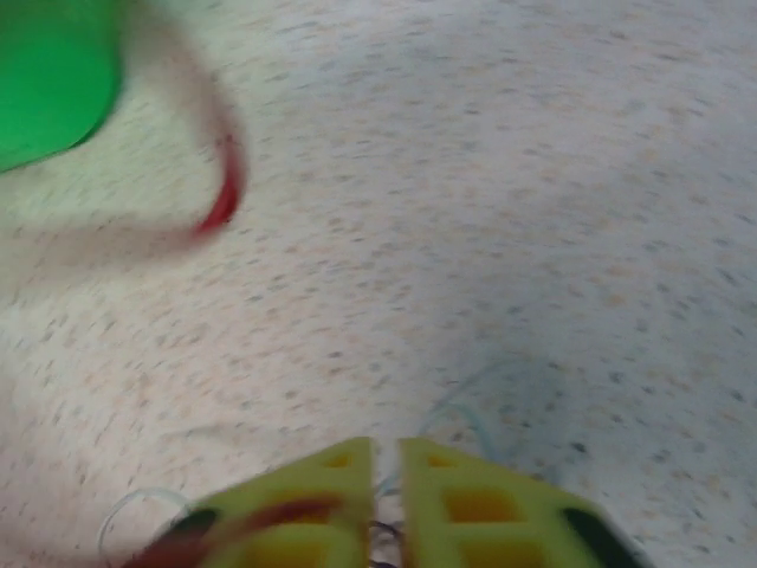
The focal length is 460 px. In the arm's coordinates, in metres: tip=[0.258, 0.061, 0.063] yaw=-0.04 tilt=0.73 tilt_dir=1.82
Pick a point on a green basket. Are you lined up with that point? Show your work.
Green basket: pixel (59, 44)
Spot straight below the gripper: (430, 438)
Offset right in the picture: about -0.126 m
Offset up in the picture: about 0.141 m
Picture right, in the arm's axes = (cos(yaw), sin(yaw)) = (cos(-0.04), sin(-0.04)) = (0.999, -0.040)
Picture up, in the arm's axes = (-sin(yaw), cos(yaw)) = (0.040, 0.999)
Move = offset right * picture right + offset up * picture up = -0.126 * (0.999, -0.040) + 0.141 * (0.040, 0.999) = (-0.120, 0.146) m
New position = tip + move = (0.258, 0.061) + (-0.120, 0.146) = (0.138, 0.207) m
Distance to move = sqrt((-0.120)^2 + 0.146^2) = 0.189 m
Lined up (within 0.02 m)? 0.189 >= 0.02, so no
